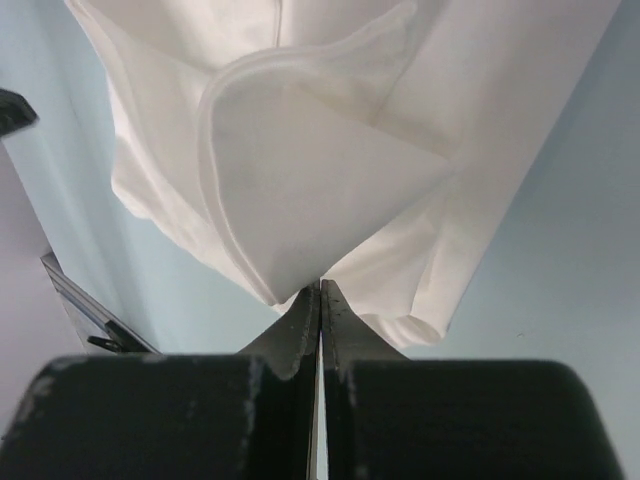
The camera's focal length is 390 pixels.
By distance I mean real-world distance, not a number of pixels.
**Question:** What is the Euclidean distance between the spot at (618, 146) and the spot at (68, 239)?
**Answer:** 23.9 inches.

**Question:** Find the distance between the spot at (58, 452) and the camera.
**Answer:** 1.2 inches.

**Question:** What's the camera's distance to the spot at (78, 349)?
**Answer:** 31.7 inches.

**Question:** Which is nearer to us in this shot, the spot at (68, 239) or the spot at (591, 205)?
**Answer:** The spot at (591, 205).

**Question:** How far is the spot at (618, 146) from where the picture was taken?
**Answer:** 5.0 inches.

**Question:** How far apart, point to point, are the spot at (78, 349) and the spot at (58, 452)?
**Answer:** 36.9 inches.

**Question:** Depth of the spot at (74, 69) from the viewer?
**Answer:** 12.5 inches.

